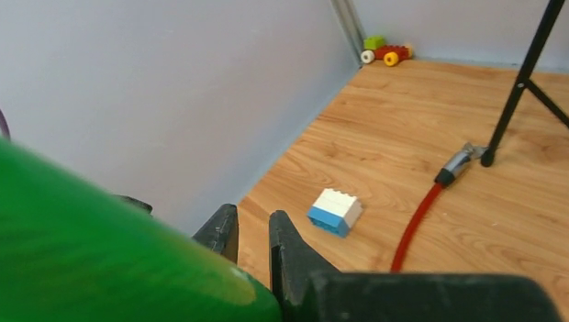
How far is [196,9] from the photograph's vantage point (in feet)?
2.262

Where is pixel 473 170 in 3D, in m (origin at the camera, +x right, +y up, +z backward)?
(0.277, -0.014, -0.589)

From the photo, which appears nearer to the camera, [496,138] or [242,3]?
[496,138]

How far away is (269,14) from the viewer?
30.76 inches

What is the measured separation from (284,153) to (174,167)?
25.8cm

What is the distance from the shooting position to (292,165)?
2.574 feet

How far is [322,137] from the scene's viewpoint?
0.799m

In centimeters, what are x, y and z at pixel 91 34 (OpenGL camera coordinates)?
(-30.0, 19.6, -59.8)

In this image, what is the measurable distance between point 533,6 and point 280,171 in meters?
0.495

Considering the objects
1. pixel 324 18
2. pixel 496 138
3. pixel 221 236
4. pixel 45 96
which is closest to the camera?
pixel 221 236

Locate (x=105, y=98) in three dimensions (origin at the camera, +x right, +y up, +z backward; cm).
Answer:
(-29.5, 10.3, -63.5)

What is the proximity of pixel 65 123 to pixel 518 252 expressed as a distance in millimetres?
664

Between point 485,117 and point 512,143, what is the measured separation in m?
0.071

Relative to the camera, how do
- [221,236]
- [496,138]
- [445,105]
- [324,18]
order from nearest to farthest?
[221,236] → [496,138] → [445,105] → [324,18]

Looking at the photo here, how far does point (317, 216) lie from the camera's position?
62.5cm

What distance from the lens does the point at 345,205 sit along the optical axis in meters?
0.613

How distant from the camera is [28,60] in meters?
0.556

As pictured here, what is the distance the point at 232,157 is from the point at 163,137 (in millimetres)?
157

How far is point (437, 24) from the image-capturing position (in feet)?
2.483

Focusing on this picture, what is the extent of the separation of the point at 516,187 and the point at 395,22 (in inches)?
17.30

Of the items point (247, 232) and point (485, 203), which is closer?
point (485, 203)

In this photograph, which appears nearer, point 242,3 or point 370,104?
point 242,3

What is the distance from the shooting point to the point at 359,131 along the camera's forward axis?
0.760m
